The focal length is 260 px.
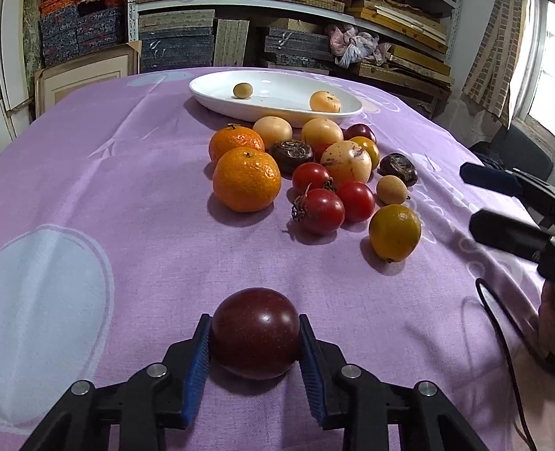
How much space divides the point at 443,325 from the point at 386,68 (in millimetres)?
1556

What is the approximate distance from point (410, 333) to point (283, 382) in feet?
0.277

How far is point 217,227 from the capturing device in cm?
17.5

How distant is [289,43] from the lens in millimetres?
1178

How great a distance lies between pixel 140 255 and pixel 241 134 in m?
0.122

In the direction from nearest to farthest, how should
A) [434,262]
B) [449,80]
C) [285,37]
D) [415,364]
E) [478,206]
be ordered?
[415,364] → [434,262] → [478,206] → [285,37] → [449,80]

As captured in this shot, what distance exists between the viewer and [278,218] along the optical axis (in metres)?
0.190

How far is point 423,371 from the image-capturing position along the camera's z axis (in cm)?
11.8

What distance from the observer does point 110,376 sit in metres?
0.092

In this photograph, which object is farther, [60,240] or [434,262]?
[434,262]

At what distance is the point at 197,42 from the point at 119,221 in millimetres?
1376

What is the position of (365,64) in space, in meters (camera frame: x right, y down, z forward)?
(0.493, -0.894, 1.191)

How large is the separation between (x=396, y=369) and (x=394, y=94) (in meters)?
1.676

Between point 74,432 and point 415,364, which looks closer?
point 74,432

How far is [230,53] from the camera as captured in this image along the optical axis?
3.913 feet

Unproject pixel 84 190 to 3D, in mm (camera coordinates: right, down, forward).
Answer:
(-171, -37, 189)

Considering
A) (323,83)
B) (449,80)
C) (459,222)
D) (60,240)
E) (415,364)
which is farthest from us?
(449,80)

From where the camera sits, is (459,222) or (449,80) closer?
(459,222)

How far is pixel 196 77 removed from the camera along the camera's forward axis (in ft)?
1.726

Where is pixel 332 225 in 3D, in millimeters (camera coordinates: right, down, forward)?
(36, 0, 169)

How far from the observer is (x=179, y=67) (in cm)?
116.6

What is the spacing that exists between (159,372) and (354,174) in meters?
0.191

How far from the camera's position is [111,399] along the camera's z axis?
0.181 ft
